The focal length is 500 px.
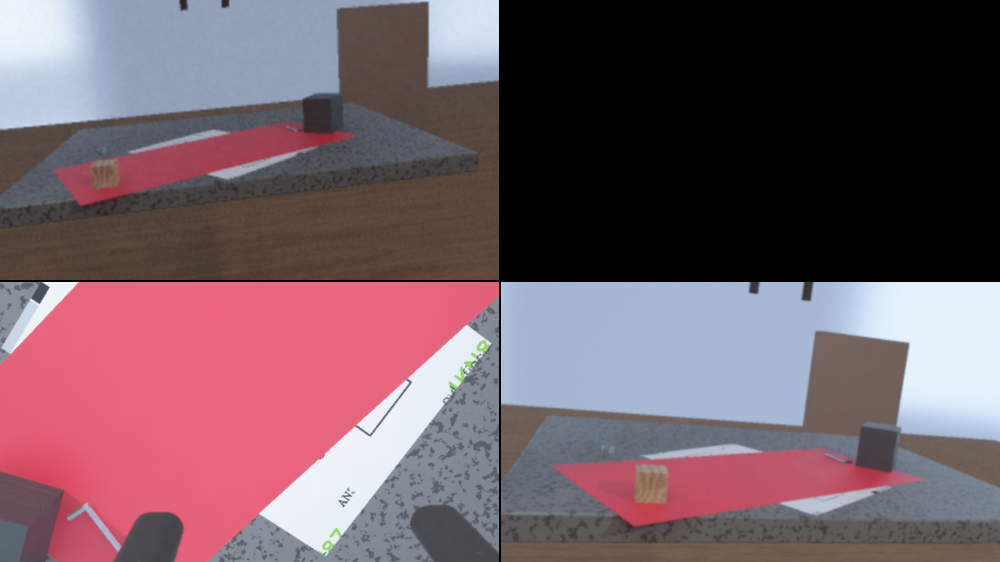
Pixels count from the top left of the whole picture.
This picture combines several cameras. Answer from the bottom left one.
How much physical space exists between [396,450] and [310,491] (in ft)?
0.245

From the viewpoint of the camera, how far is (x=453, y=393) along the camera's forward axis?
38.1 cm

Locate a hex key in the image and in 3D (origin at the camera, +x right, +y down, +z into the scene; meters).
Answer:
(97, 521), at (-0.119, 0.078, 0.395)

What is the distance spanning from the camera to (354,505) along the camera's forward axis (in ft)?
1.311

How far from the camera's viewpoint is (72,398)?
1.238 feet

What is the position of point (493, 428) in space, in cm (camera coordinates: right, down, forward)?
(19.0, 0.5, 38.7)

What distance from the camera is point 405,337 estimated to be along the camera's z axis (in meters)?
0.370

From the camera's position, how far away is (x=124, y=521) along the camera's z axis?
1.312 ft

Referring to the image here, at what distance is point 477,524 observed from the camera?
40.5 cm

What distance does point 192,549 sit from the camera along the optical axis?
406 millimetres

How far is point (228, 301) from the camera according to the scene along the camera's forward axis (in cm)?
36.3

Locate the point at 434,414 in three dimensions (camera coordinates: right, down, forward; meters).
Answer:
(0.142, -0.006, 0.384)
